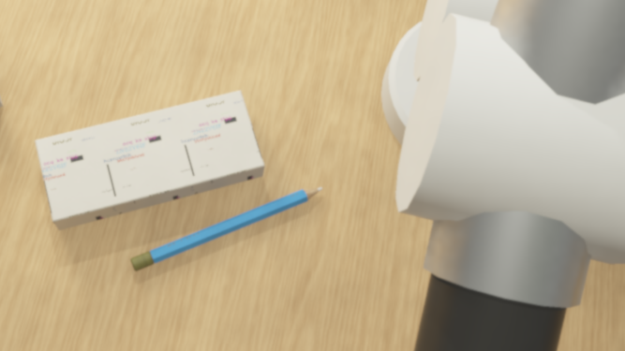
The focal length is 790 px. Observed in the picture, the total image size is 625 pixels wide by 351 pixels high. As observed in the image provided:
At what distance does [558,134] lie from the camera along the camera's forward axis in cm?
32.8

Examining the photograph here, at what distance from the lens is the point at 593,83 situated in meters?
0.328

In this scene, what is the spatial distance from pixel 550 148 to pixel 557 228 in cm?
3.8

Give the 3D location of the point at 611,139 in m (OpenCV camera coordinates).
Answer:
(0.123, -0.015, 0.328)

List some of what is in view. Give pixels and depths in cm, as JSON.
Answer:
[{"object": "pencil", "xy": [222, 228], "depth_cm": 55.2}, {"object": "box", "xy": [148, 159], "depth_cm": 54.6}]

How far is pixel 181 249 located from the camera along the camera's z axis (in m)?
0.546

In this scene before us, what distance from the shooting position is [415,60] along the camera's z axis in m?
0.536

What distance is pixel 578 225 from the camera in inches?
13.47

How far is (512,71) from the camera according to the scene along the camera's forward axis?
13.05 inches

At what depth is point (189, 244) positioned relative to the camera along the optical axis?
54.6cm

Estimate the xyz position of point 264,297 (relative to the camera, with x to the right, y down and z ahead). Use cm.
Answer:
(-3.3, 8.5, 55.0)

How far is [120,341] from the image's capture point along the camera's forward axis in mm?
529
